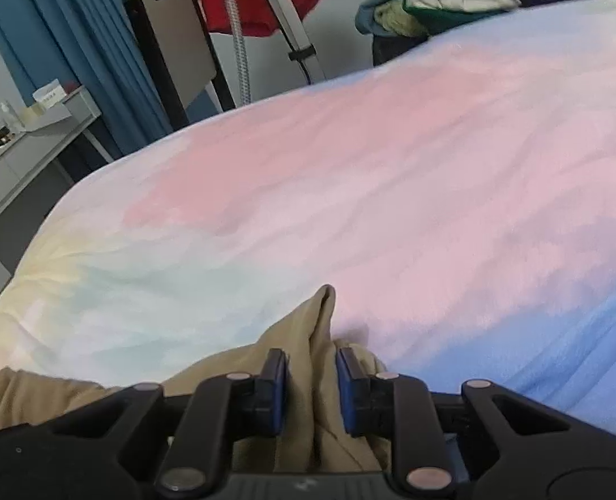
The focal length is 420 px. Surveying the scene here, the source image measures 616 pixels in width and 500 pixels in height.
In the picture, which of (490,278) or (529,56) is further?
(529,56)

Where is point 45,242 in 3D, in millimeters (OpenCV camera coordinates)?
(-316, -11, 439)

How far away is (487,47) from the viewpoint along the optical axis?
1.149 feet

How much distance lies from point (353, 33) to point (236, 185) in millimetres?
1305

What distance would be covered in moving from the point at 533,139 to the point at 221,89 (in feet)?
3.899

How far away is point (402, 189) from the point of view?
265mm

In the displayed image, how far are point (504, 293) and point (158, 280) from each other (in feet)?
0.777

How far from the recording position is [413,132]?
0.310 m

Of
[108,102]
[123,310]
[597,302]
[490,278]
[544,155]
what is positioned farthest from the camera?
[108,102]

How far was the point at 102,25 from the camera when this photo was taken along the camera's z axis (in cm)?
151.9

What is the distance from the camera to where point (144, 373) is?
234mm

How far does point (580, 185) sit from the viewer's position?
0.671 ft

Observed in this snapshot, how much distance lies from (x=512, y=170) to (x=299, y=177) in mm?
162

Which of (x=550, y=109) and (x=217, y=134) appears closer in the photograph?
(x=550, y=109)

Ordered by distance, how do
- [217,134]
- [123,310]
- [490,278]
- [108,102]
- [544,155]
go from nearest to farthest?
[490,278] < [544,155] < [123,310] < [217,134] < [108,102]

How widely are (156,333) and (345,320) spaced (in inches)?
5.08

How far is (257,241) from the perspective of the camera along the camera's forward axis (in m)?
0.287

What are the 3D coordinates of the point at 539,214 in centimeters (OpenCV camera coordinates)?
(12.5, -2.0, 20.3)

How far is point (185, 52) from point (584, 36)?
94.7 cm

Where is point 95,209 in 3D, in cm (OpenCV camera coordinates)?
(-24.2, -4.7, 43.7)

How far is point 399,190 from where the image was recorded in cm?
26.6

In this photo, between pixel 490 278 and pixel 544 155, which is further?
pixel 544 155

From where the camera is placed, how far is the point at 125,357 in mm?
251
